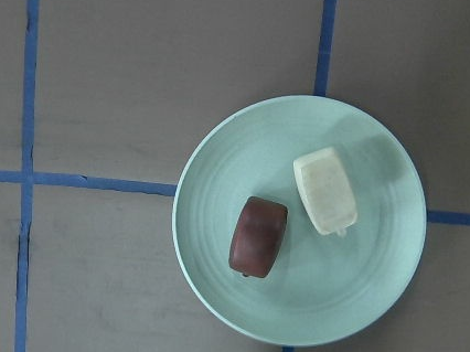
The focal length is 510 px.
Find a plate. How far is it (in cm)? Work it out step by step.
Position in the image: (329, 285)
Edge pixels: (172, 221), (425, 221)
Size in pixels = 425 - 172 = 253 px
Actual size: about 20.0 cm
Distance from the camera = focal length * actual size / size in pixels = 510 * 20.0 / 253 = 40.3 cm
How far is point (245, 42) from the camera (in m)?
0.413
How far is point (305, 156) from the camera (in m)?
0.394
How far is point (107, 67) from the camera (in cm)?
42.6
